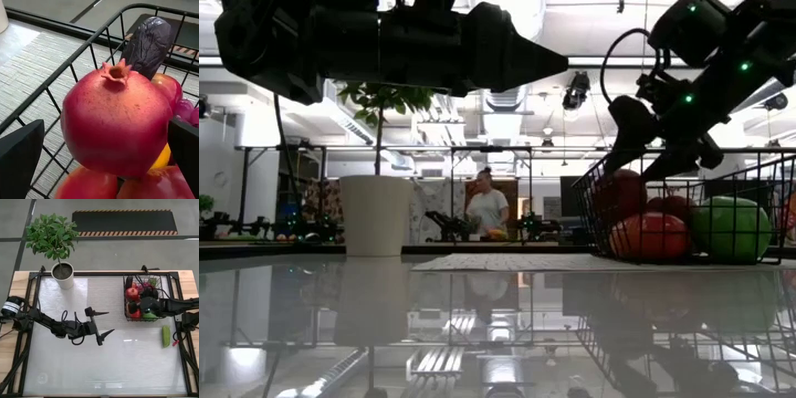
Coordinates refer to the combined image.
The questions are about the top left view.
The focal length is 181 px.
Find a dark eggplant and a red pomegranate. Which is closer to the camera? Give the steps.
Dark eggplant: pixel (149, 45), depth ≈ 16.9 cm
Red pomegranate: pixel (82, 137), depth ≈ 10.7 cm
Compare the depths: 10.7 < 16.9
Closer to the camera: red pomegranate
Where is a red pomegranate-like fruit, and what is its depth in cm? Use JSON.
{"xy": [118, 127], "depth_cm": 10.0}
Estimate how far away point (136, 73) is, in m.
0.118
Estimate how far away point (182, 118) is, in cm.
17.3
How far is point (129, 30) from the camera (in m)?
1.803
